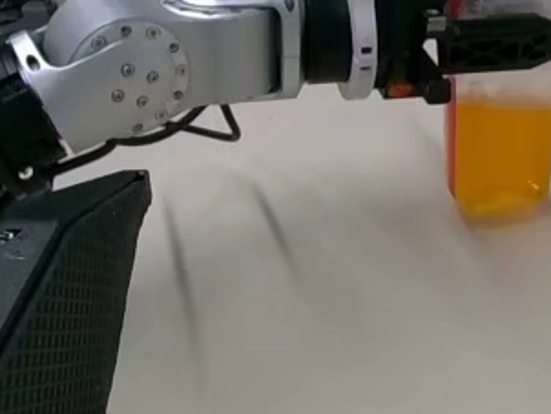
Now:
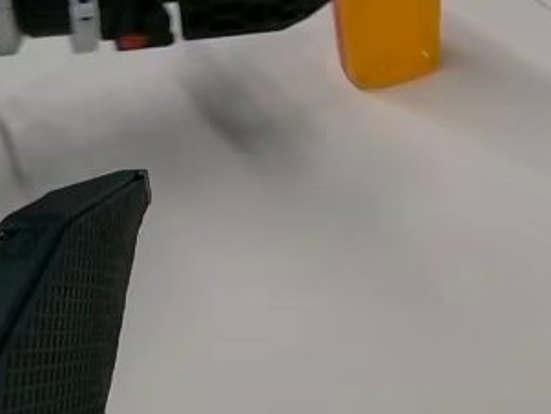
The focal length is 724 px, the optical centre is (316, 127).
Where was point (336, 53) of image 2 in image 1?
[447, 179]
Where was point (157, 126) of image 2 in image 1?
[272, 219]
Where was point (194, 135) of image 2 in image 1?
[305, 234]
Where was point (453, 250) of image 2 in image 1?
[540, 393]
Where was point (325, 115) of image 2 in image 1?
[430, 233]
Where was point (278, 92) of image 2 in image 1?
[388, 202]
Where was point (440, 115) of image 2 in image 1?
[543, 250]
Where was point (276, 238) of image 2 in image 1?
[370, 349]
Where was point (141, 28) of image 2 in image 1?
moved
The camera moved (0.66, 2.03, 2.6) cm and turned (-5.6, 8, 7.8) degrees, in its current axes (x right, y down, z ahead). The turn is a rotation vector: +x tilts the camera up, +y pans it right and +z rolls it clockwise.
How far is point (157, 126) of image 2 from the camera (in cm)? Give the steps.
Match in image 1: (272, 219)
Lens distortion: small
With the camera's turn undone = (272, 219) rotated by (5.6, -8, -7.8) degrees = (178, 161)
Parallax in y = 161 - 126 = 35 px
Pixels from centre = 161 - 127 = 34 px
Depth = (focal length · move down - pixels from centre · move ahead) / parallax = (724 · 2.03 - 34 · 2.6) / 35 = (1469.72 - 88.4) / 35 = 1381.32 / 35 = 39.5 cm
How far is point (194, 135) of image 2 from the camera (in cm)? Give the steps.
Match in image 1: (305, 234)
Lens distortion: small
With the camera's turn undone = (305, 234) rotated by (5.6, -8, -7.8) degrees = (214, 171)
Parallax in y = 171 - 135 = 36 px
Pixels from centre = 171 - 127 = 44 px
Depth = (focal length · move down - pixels from centre · move ahead) / parallax = (724 · 2.03 - 44 · 2.6) / 36 = (1469.72 - 114.4) / 36 = 1355.32 / 36 = 37.6 cm
